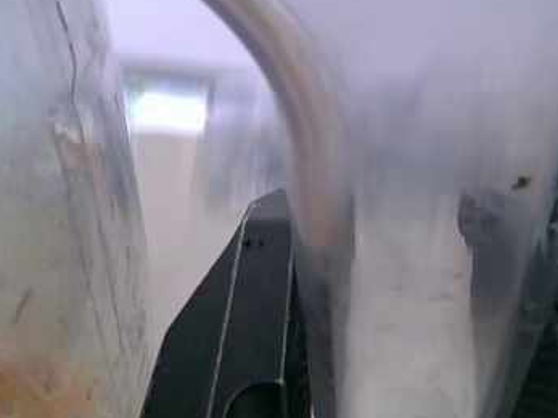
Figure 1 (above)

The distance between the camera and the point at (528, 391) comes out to 7 centimeters.
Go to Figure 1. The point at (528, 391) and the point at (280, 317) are 3 centimeters apart.
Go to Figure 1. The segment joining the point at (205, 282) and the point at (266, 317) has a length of 1 centimeter.
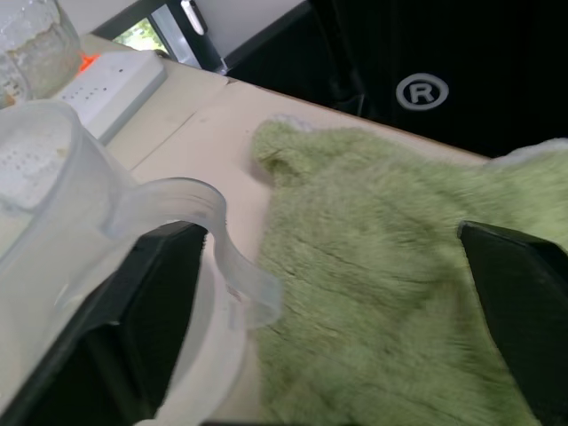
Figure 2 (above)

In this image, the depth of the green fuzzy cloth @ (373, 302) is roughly 11 centimeters.
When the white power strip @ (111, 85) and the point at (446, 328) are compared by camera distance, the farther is the white power strip @ (111, 85).
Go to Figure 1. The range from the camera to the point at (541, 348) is 7 centimeters.
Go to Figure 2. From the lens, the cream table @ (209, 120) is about 26 centimeters away.
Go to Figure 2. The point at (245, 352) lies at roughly 13 centimeters from the camera.
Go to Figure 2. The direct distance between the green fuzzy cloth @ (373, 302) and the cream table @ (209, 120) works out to 20 centimeters.
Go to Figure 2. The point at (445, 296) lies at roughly 10 centimeters from the camera.
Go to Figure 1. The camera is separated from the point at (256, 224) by 8 centimeters.
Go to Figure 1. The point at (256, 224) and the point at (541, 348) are 3 centimeters apart.
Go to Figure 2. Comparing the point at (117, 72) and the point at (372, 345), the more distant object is the point at (117, 72).
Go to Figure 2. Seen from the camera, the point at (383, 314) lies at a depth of 10 centimeters.
